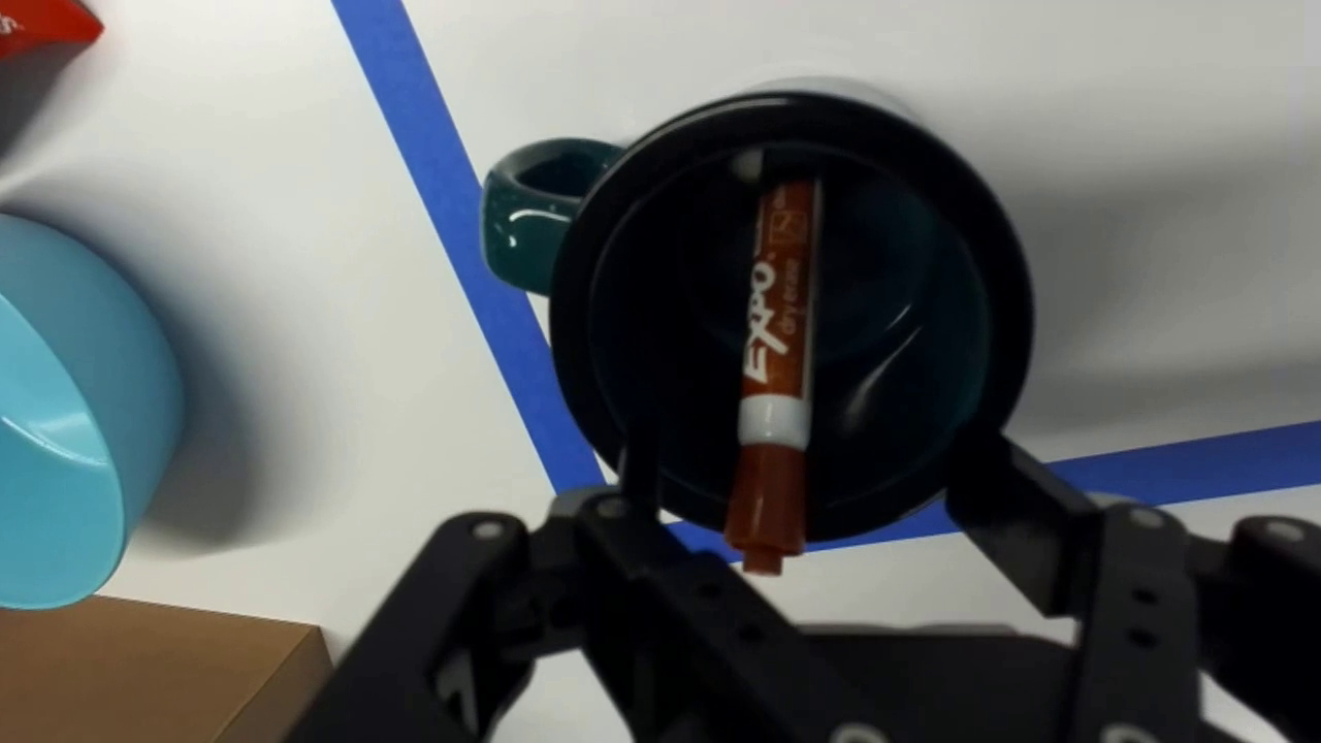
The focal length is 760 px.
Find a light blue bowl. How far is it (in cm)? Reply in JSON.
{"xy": [89, 373], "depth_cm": 25.8}
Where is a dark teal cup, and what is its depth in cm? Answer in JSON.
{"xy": [616, 223], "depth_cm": 16.2}
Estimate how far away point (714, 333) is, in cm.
23.5
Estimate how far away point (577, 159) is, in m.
0.21
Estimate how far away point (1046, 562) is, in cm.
12.7
